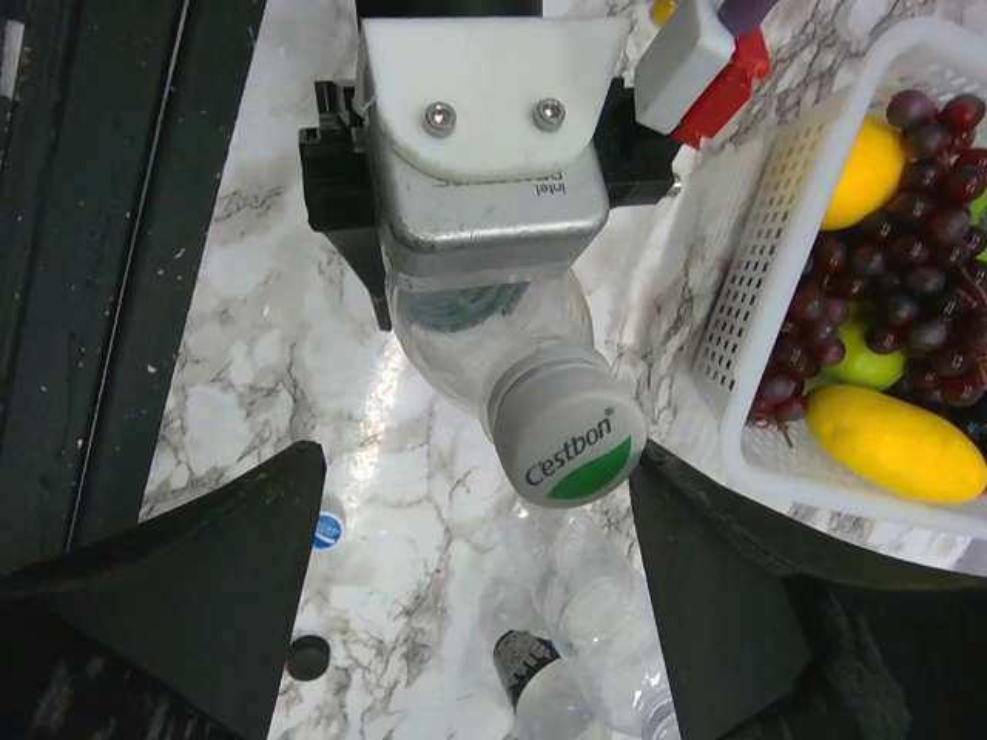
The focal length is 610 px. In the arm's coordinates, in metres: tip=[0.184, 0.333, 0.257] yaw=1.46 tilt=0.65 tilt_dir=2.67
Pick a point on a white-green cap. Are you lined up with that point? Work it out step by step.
White-green cap: pixel (566, 441)
Going straight down, the gripper lands at: (472, 453)
Offset right in the picture ~ 0.014 m
Offset up in the picture ~ 0.012 m
Picture right, in the arm's axes = (cos(yaw), sin(yaw)) = (cos(1.46), sin(1.46)) = (0.111, 0.994)
Picture up, in the arm's axes = (-sin(yaw), cos(yaw)) = (-0.994, 0.111)
Move = offset right * picture right + offset up * picture up = 0.014 * (0.111, 0.994) + 0.012 * (-0.994, 0.111) = (-0.010, 0.015) m
Goal = tip + move = (0.184, 0.333) + (-0.010, 0.015) = (0.174, 0.348) m
Distance to move = sqrt((-0.010)**2 + 0.015**2) = 0.018 m
Lined up (within 0.02 m)? 0.018 < 0.02, so yes
